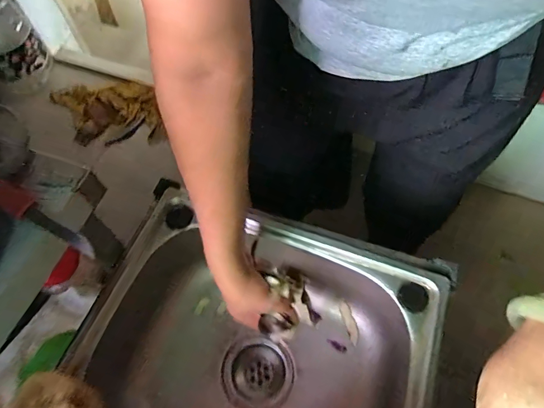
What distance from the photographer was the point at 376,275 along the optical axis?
0.523 metres

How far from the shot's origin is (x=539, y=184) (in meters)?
1.085

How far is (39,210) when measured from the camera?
37.8cm

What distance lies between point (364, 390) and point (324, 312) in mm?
126

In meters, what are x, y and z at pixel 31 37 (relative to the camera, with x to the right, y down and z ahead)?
(-0.923, -0.642, 1.465)

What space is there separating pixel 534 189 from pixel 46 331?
1.224 meters

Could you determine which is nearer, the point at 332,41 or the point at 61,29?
the point at 332,41

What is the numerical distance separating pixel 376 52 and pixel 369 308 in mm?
407

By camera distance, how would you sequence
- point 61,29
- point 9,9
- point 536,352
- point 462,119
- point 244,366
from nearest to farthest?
point 536,352, point 462,119, point 244,366, point 9,9, point 61,29

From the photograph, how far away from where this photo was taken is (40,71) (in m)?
1.535

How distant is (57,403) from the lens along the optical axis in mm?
402

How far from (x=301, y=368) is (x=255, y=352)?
0.253 feet

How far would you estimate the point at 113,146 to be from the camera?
141.9cm

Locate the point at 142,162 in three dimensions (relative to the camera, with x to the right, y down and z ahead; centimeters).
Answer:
(-47.5, -15.2, 141.1)

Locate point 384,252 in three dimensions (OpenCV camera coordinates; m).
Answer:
(0.156, 0.067, 0.533)

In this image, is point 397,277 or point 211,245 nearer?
point 211,245

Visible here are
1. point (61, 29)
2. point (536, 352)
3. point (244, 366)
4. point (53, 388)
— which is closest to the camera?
point (536, 352)

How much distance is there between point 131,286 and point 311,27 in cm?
41.0

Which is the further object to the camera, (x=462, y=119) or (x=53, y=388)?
(x=462, y=119)

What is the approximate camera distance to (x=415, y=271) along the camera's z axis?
515 mm

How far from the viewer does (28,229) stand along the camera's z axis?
37.1 cm

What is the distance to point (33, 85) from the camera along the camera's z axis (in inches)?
59.64

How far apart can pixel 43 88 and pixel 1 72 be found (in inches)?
6.37
